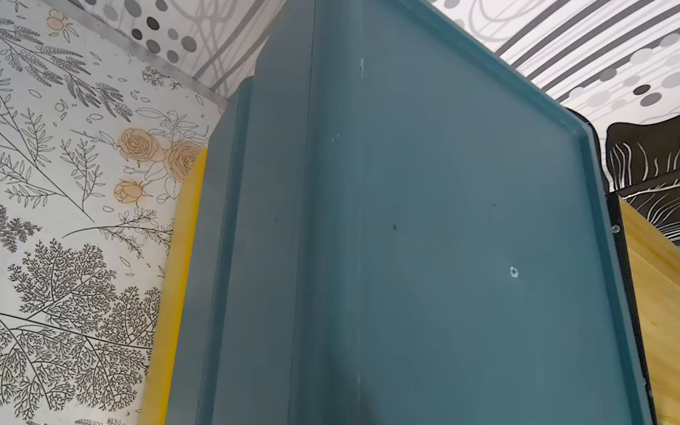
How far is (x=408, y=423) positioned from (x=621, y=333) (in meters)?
0.150

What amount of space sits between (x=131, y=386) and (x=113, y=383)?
12mm

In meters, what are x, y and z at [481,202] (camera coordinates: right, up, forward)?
(0.057, 0.003, 0.162)

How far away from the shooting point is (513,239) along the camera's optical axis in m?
0.168

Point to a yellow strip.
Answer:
(172,323)

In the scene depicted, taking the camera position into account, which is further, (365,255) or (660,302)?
(660,302)

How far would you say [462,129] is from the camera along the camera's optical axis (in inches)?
6.67

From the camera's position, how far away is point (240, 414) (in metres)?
0.105

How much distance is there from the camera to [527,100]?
0.212 m

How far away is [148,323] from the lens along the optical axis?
263 mm

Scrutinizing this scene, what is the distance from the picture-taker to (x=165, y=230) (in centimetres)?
29.2

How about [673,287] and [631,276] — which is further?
[673,287]

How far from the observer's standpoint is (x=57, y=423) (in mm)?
213

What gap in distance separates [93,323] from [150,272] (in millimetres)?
50

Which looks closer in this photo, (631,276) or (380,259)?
(380,259)

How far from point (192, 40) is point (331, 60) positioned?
0.263m

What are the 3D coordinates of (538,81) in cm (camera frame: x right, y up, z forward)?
(17.0, 10.3, 35.8)

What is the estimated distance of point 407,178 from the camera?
0.139 meters
